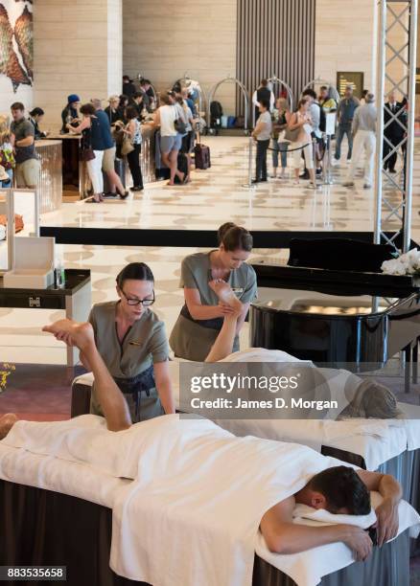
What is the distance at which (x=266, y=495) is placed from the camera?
319 centimetres

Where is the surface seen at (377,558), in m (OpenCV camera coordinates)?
(0.54, 0.87, 3.38)

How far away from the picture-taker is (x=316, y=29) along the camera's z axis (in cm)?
3256

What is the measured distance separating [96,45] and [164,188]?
8385 mm

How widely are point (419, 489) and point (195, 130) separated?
17.3 meters

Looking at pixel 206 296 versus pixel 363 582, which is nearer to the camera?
pixel 363 582

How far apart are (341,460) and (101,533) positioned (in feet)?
3.41

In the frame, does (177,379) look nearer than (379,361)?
Yes

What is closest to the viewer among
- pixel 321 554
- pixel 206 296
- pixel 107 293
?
pixel 321 554

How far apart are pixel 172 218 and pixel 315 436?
404 inches

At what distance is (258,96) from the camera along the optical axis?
65.7 feet

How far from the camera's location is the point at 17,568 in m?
3.73

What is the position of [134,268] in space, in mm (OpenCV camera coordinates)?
(-303, -98, 4176)

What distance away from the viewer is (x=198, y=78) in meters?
32.6

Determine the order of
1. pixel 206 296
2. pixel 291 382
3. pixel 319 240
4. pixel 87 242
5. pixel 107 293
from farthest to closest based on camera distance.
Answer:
pixel 87 242, pixel 107 293, pixel 319 240, pixel 206 296, pixel 291 382

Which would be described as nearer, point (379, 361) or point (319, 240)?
point (379, 361)

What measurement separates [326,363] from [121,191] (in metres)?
11.5

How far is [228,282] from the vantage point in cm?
529

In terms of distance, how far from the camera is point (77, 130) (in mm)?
15461

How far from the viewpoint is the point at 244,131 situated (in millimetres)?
31453

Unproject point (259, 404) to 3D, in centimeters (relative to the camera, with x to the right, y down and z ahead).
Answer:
(19, 44, 405)

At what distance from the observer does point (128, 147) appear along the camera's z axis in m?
16.7

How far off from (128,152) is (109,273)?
6415 mm
